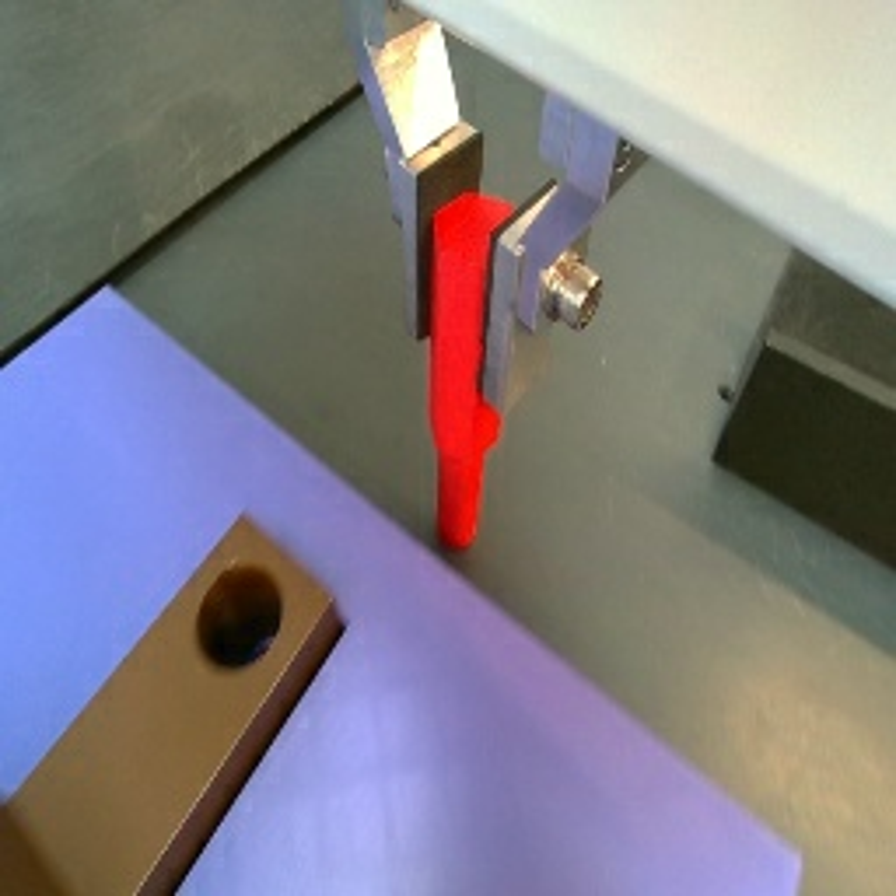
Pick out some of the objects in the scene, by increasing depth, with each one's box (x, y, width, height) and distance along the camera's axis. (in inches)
- brown block with hole: [7, 518, 333, 378]; 4.1 in
- purple board: [0, 290, 798, 606]; 4.6 in
- black block: [714, 252, 182, 312]; 7.3 in

